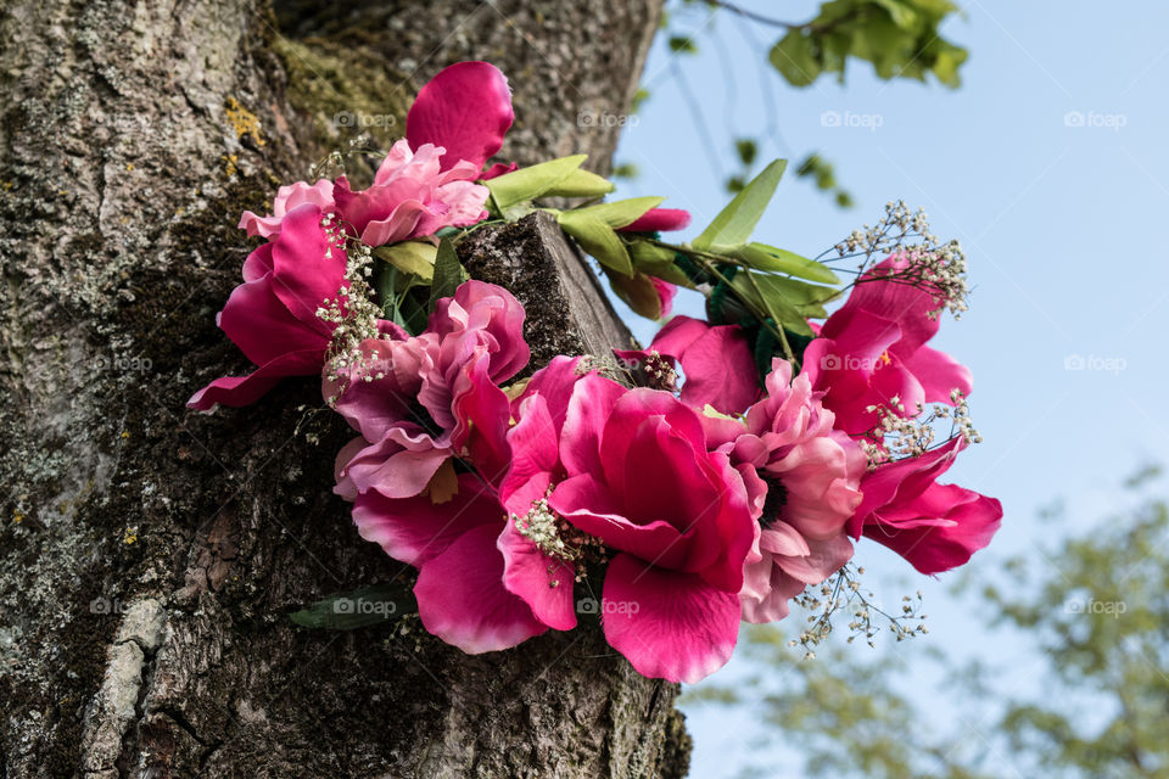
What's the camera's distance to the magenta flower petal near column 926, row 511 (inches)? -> 16.9 inches
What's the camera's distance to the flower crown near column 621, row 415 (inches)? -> 15.2 inches
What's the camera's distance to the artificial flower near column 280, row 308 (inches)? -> 16.8 inches
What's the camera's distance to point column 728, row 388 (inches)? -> 18.4 inches
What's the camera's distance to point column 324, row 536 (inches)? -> 16.8 inches
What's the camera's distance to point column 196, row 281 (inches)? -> 19.2 inches
